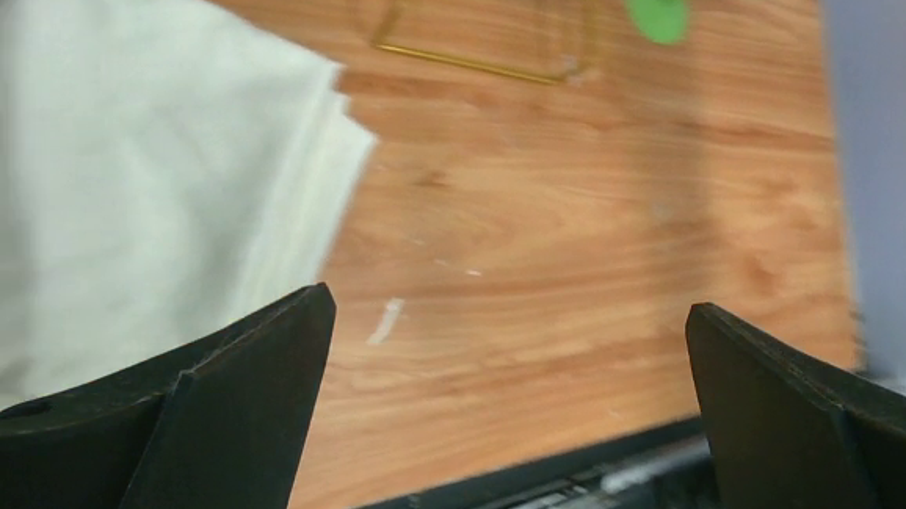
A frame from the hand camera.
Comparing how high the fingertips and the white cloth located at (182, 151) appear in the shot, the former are lower.
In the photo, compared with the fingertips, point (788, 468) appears lower.
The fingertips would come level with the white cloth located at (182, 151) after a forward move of 0.158m.
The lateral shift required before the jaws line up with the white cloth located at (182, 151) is 0.179m left.
